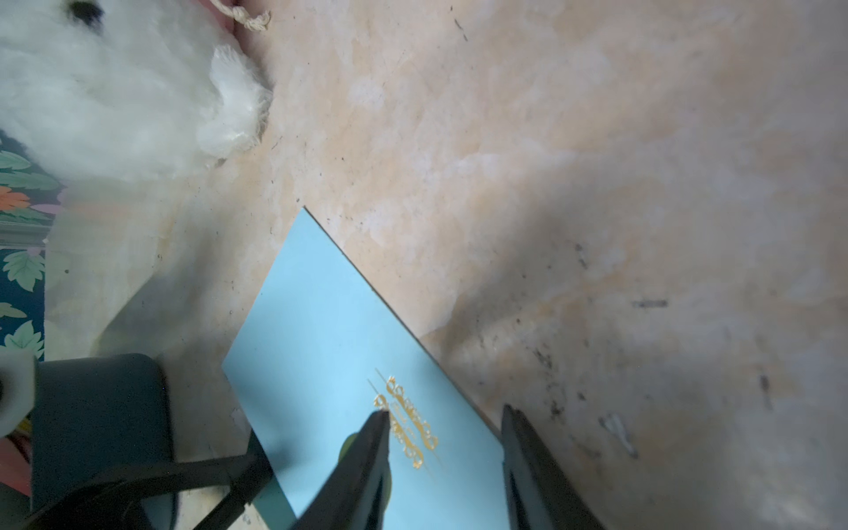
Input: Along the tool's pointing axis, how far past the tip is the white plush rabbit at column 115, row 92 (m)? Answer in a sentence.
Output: The gripper's remaining advance to be level with the white plush rabbit at column 115, row 92 is 0.102 metres.
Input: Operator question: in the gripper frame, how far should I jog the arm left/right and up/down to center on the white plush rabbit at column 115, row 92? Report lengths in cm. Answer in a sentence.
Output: The gripper should go 16.0 centimetres to the left and 9.1 centimetres up.
